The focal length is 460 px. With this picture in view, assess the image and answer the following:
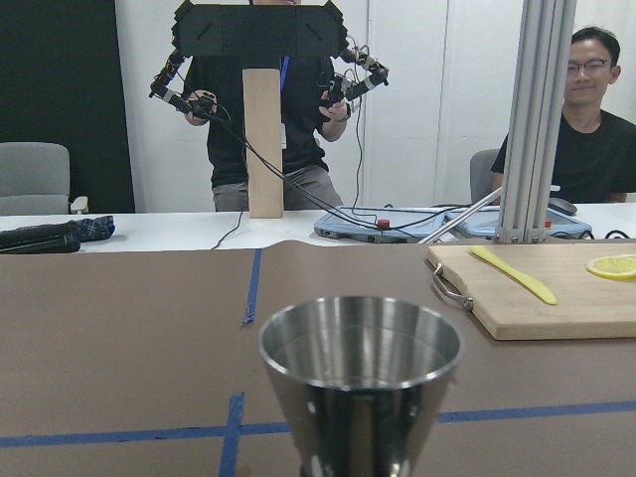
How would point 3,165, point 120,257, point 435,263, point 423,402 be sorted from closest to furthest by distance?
point 423,402
point 435,263
point 120,257
point 3,165

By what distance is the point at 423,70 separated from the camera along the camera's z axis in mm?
2473

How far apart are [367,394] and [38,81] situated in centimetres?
253.4

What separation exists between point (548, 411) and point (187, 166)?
238.6cm

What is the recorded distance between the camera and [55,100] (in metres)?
2.199

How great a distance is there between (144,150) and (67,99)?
1.373ft

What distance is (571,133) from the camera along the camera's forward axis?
1.668m

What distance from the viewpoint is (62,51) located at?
2149mm

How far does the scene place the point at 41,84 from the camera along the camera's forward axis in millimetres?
2172

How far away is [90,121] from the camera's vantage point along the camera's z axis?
2.250 metres

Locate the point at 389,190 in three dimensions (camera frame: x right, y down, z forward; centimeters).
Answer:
(40.4, -29.1, 265.1)

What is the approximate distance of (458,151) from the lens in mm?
2622

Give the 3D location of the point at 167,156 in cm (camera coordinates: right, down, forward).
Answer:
(-80.4, -45.0, 246.1)

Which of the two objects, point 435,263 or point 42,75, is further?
point 42,75

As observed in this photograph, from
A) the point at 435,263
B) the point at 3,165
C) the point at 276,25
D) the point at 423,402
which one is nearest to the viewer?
the point at 423,402

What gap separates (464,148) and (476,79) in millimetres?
375

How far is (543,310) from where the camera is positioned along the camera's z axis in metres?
0.445

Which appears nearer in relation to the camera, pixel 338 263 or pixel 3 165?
pixel 338 263

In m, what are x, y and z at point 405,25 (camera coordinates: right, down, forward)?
(0.454, -1.121, 2.399)

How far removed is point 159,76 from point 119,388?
115.2cm

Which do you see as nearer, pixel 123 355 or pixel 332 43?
pixel 123 355

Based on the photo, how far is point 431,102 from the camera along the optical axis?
2528 millimetres

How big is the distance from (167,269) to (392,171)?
2145 mm
